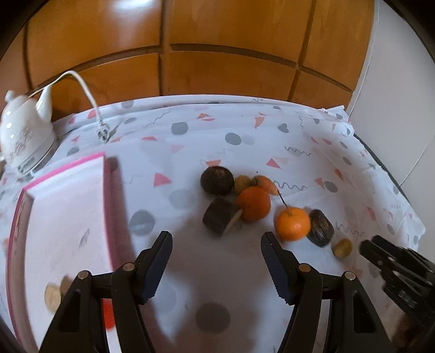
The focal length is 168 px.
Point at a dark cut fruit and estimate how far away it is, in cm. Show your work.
Position in the image: (221, 219)
Opposite edges: (208, 228), (232, 203)
Apparent span = √((232 − 208)² + (228 − 203)²) = 35 px
True span ≈ 3.6 cm
Distance = focal length × true span ÷ apparent span = 168 × 3.6 ÷ 35 = 17.3 cm
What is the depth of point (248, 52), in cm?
31.5
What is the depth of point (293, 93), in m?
0.439
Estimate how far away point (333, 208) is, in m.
0.225
